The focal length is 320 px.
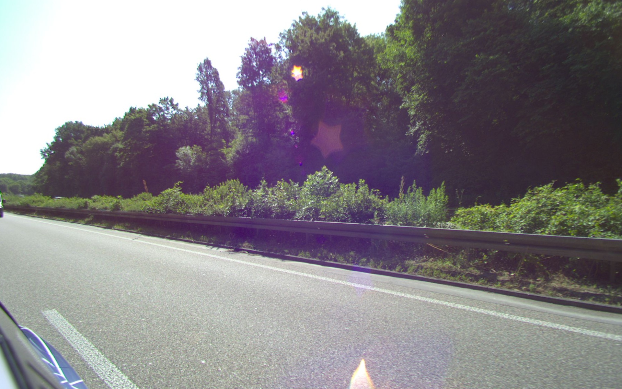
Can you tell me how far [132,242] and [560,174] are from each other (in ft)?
71.6

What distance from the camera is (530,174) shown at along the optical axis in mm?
20756

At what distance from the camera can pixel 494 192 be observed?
2067 cm

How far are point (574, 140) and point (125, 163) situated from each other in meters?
57.1

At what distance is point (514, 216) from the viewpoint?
632 cm

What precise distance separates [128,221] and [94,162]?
5651cm

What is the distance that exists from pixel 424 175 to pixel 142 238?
1878 centimetres

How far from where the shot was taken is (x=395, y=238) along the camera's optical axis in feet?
21.5

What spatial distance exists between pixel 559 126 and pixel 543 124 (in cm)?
66

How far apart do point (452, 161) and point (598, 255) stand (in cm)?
1922

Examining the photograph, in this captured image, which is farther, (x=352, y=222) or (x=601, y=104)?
(x=601, y=104)

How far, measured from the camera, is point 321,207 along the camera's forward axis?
28.5 ft

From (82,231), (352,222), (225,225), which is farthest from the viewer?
(82,231)

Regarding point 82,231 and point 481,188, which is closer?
point 82,231

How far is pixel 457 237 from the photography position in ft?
19.0

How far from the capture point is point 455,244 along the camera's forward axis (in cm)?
581

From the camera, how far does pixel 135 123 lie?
53.6 meters

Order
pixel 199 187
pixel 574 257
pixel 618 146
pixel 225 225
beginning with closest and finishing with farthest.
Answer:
pixel 574 257 → pixel 225 225 → pixel 618 146 → pixel 199 187

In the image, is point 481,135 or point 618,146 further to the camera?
point 481,135

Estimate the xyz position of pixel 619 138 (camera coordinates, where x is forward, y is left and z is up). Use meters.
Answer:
(17.02, -16.50, 2.79)

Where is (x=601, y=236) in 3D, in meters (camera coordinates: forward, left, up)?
(4.57, -4.17, -0.59)

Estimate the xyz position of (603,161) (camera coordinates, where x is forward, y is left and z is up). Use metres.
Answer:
(17.39, -16.00, 1.67)

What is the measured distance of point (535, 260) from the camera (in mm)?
5852
